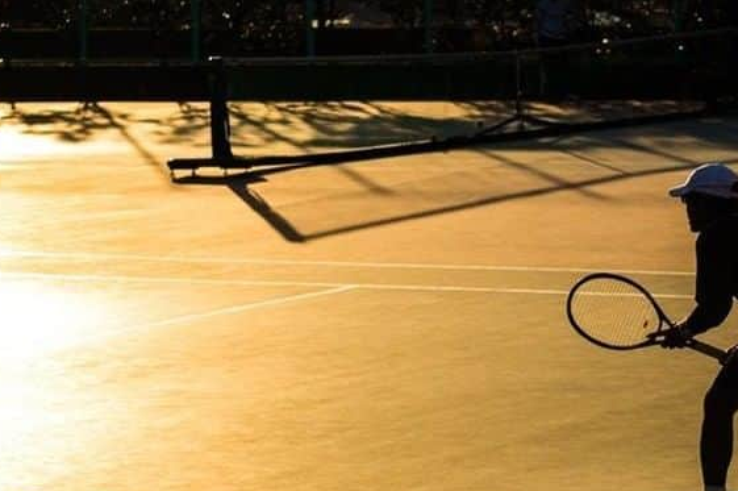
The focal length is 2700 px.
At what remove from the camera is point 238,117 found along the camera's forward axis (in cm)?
4221

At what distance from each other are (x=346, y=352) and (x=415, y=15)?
3212cm

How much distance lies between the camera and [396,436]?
1423 cm

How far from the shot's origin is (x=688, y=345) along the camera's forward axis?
1138 centimetres

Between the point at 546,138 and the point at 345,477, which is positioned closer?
the point at 345,477

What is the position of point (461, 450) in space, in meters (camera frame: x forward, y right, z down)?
(13.75, 0.47, 1.05)

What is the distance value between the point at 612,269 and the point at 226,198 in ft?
25.7

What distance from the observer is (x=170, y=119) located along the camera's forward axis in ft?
139

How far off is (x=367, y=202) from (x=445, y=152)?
638 cm

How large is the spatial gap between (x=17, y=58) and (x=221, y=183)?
22216 mm

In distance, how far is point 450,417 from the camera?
14797 mm

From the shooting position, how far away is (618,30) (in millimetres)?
45932

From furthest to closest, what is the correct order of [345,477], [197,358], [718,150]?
[718,150]
[197,358]
[345,477]

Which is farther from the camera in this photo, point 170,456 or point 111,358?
point 111,358

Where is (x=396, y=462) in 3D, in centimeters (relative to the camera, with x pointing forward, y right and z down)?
(1347, 14, 108)

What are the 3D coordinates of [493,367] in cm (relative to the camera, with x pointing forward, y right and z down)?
(1663, 77, 75)

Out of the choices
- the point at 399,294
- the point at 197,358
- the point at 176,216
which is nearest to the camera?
the point at 197,358

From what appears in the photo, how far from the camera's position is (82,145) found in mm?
36976

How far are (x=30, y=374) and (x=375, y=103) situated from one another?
29.1 m

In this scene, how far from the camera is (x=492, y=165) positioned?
3208 centimetres

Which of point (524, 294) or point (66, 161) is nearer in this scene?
point (524, 294)

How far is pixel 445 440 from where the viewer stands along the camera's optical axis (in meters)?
14.1

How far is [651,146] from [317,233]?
401 inches
